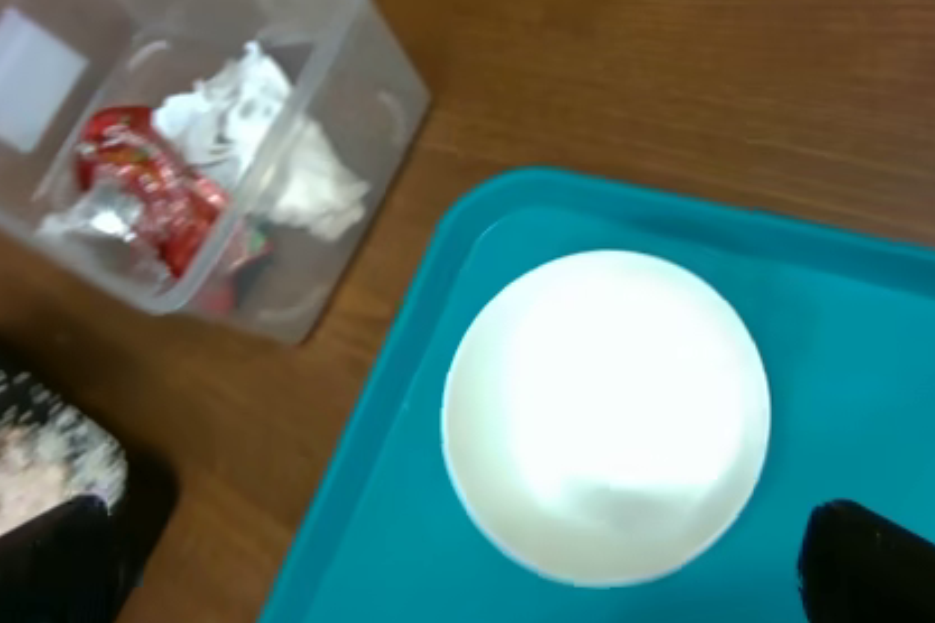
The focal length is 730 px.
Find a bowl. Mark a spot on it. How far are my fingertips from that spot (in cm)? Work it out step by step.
Where the fingertips would meet: pixel (458, 537), depth ≈ 9.5 cm
Bowl: pixel (608, 393), depth ≈ 27.9 cm
Ahead = object depth − fingertip depth = 27.9 − 9.5 = 18.4 cm
Right of the fingertips ≈ 5.7 cm
Down from the fingertips ≈ 1.2 cm
Distance = √(ahead² + right² + down²) = √(18.4² + 5.7² + 1.2²) = 19.3 cm
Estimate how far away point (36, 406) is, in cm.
45.0
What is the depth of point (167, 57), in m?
0.53
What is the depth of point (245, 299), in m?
0.33
